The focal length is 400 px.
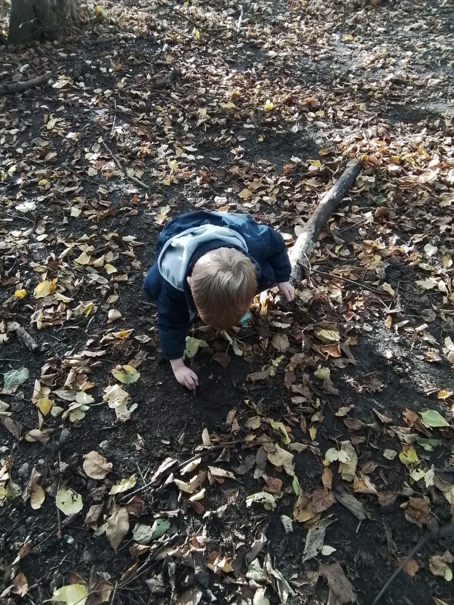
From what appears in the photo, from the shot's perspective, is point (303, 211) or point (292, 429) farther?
point (303, 211)

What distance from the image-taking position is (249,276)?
1887mm

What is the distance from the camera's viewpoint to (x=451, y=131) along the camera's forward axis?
4.31m

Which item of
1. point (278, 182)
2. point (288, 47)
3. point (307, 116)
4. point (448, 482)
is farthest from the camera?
point (288, 47)

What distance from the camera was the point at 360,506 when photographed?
2.04 meters

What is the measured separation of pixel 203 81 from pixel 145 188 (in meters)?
2.28

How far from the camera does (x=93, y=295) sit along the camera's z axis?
296 centimetres

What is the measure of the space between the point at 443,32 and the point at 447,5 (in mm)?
1070

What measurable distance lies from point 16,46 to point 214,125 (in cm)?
322

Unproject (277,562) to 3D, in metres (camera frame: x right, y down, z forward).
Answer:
(0.24, 1.24, 1.90)

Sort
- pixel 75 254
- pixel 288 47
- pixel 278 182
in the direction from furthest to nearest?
pixel 288 47 > pixel 278 182 > pixel 75 254

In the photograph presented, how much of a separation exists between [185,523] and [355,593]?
845 mm

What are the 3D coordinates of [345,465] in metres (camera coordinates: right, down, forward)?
(0.65, 0.89, 2.17)

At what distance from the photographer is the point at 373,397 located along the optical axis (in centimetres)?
244

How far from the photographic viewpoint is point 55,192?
3707mm

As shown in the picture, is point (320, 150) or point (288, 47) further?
point (288, 47)

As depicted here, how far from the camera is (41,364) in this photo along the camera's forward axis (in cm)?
259

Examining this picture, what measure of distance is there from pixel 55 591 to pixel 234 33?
7.02m

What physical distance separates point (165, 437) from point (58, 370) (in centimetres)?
84

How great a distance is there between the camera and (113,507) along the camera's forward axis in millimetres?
2043

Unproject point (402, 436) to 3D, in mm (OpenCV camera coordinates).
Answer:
(999, 764, 2264)

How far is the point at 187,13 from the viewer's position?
258 inches
